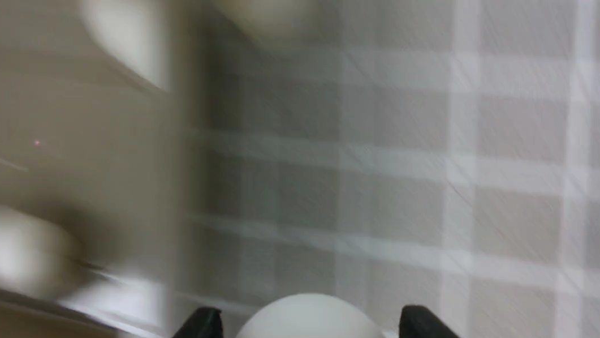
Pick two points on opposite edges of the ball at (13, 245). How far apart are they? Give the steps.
Actual size ≈ 4.3 cm
Opposite edges: (3, 289), (22, 213)
Size in pixels = √((22 − 3)² + (289 − 213)²) = 78 px
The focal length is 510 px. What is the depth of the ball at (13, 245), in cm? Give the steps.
Depth = focal length × actual size / size in pixels = 510 × 4.3 / 78 = 28.1 cm
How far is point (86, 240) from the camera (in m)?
0.277
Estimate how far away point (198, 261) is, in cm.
26.6
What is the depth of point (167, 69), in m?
0.256
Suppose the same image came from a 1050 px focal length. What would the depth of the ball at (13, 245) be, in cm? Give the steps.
Depth = focal length × actual size / size in pixels = 1050 × 4.3 / 78 = 57.9 cm
